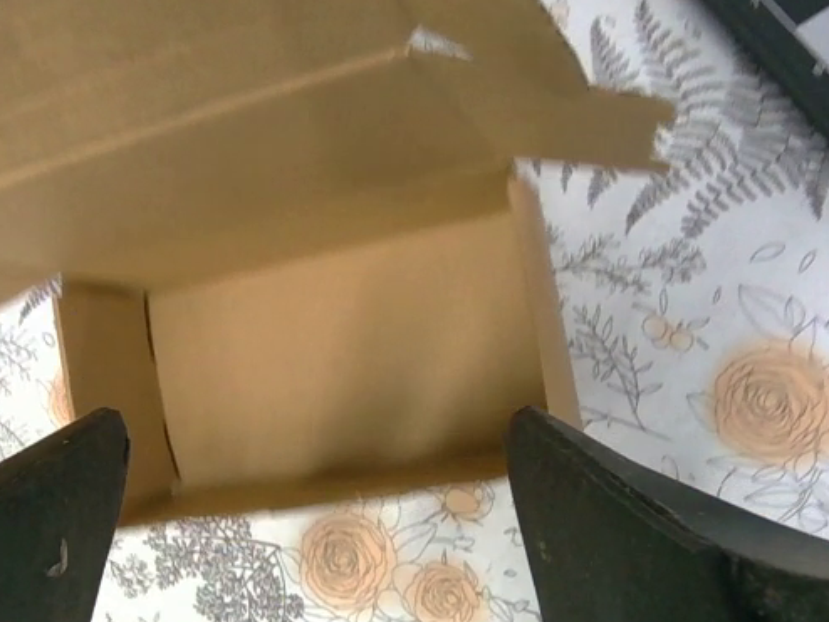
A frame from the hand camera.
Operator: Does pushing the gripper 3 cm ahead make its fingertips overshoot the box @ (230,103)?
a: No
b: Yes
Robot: a
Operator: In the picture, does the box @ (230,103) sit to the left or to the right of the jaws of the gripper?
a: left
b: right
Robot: a
